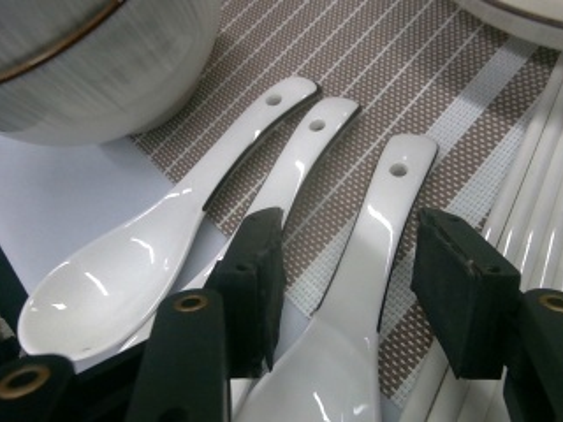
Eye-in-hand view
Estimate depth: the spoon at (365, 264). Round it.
~4 inches

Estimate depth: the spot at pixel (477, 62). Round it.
~5 inches

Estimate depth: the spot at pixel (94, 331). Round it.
~5 inches

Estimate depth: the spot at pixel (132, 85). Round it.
~5 inches

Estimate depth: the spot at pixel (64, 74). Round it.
~4 inches

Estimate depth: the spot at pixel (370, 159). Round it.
~5 inches

